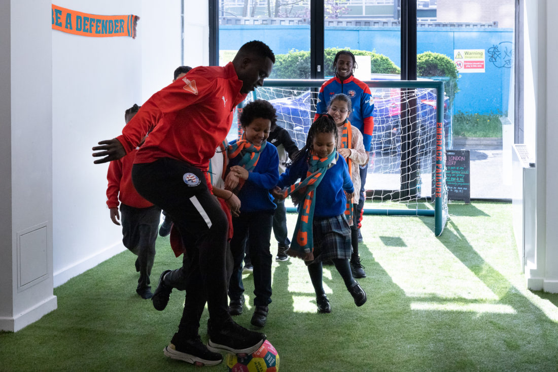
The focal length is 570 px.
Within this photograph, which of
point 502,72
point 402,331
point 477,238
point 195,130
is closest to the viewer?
point 195,130

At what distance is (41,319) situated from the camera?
298cm

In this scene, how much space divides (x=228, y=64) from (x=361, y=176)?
2267mm

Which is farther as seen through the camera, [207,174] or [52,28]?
[52,28]

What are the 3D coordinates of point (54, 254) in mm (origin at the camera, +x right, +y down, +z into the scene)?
(-1457, 440, 3664)

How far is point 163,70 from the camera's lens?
221 inches

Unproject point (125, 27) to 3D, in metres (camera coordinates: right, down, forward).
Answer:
(-1.24, -1.28, 4.57)

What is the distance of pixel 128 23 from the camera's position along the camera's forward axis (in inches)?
181

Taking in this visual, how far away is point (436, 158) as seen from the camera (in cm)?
507

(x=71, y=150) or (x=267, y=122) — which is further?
(x=71, y=150)

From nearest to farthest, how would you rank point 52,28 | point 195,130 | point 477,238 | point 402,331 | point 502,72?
point 195,130, point 402,331, point 52,28, point 477,238, point 502,72

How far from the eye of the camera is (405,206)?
253 inches

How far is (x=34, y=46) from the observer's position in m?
2.91

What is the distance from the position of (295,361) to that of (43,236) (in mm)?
1550

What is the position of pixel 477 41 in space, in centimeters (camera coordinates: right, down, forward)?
(236, -172, 674)

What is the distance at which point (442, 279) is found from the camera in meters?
3.72

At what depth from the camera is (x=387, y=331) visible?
2.79m

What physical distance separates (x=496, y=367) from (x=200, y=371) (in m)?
1.23

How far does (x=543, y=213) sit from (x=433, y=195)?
307 cm

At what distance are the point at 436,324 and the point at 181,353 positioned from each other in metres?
1.30

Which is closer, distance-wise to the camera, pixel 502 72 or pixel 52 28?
pixel 52 28

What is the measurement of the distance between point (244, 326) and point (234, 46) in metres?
4.82

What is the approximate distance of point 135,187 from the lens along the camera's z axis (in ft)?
7.50
